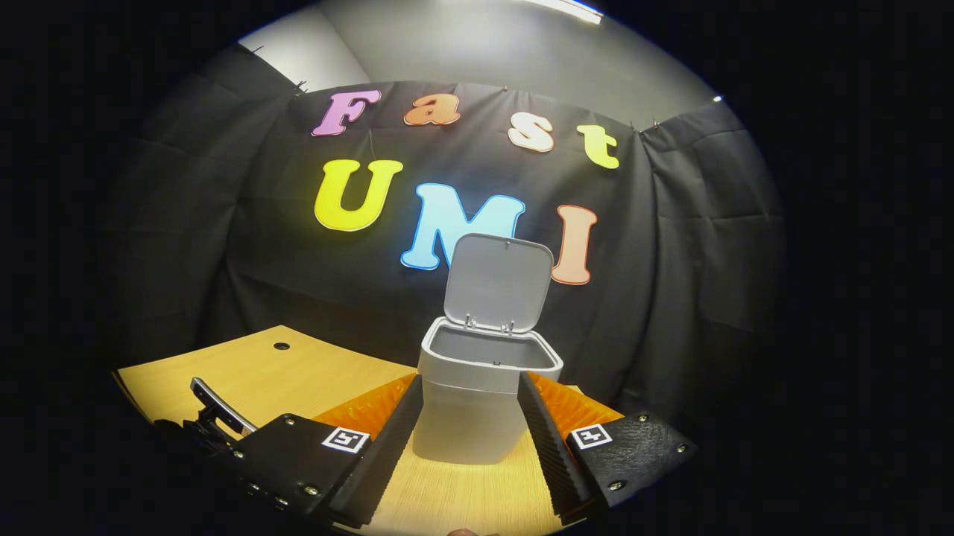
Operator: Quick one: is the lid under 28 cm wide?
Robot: yes
